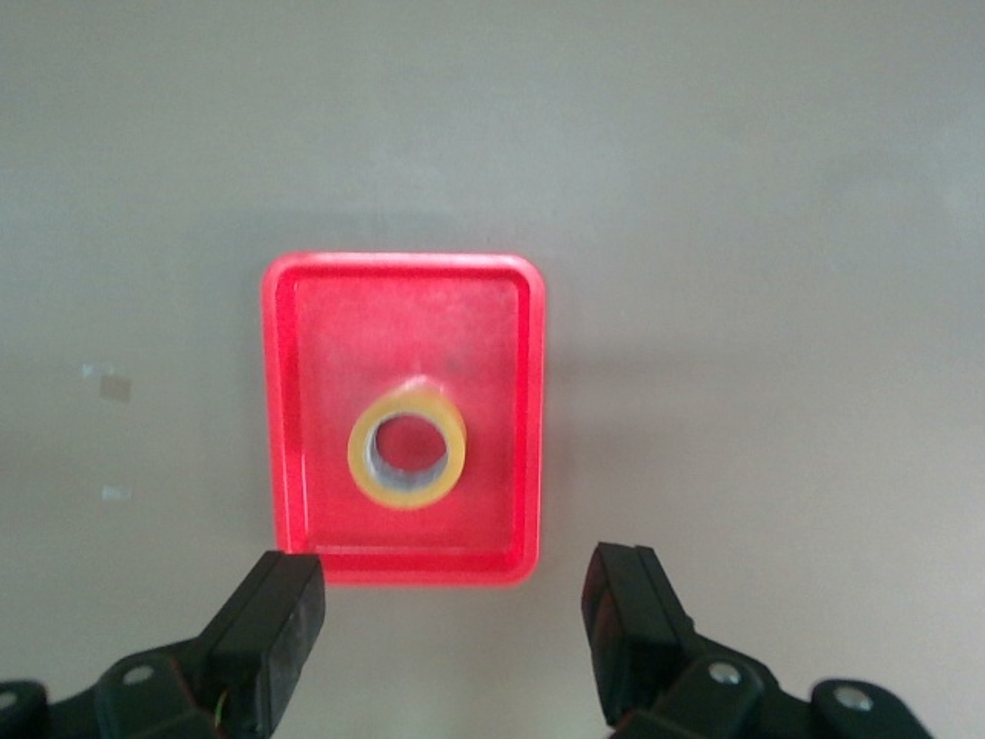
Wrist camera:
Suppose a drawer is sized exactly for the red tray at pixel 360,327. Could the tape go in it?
yes
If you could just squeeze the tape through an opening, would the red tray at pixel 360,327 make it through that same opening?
no
